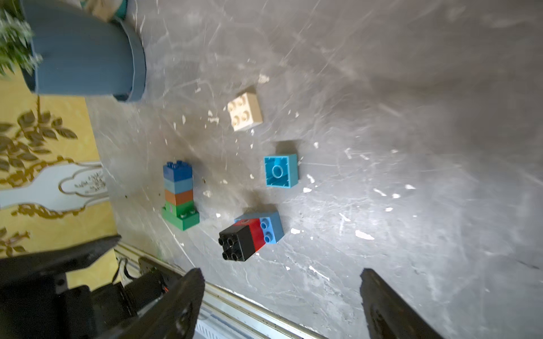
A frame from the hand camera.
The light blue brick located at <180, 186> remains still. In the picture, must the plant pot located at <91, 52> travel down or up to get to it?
down
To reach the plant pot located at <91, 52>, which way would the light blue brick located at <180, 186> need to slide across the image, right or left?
left
